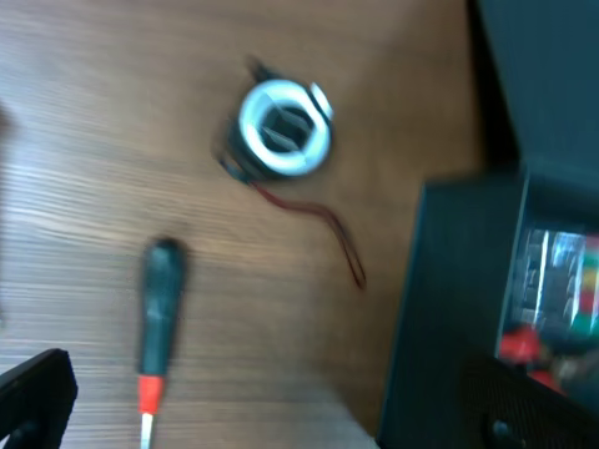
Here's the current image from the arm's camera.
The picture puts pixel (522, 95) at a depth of 23 centimeters.
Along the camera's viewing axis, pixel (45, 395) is 8 centimeters out.
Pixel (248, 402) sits 25 centimeters from the camera.
